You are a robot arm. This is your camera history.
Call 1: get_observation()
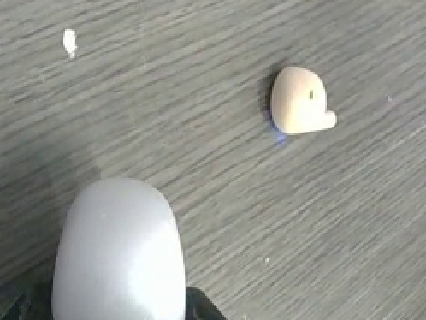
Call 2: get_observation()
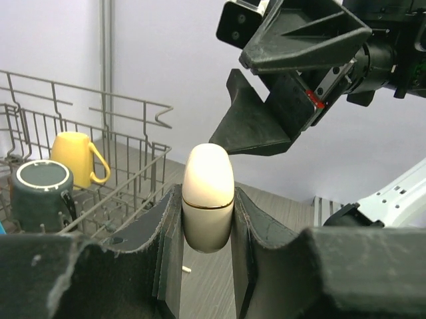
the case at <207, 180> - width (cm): 2.2
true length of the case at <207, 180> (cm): 5.0
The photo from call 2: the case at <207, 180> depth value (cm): 10.8
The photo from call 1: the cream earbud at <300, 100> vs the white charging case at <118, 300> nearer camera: white charging case
